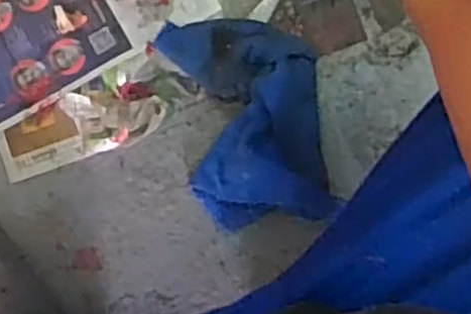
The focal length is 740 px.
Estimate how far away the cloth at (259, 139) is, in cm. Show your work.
Endpoints: (219, 18), (251, 223)
Physical span ~ 24.4 cm
Span in the image = sqrt((251 - 219)**2 + (223 - 18)**2) = 207 px
Distance = focal length * physical span / span in the image = 740 * 24.4 / 207 = 87.2 cm
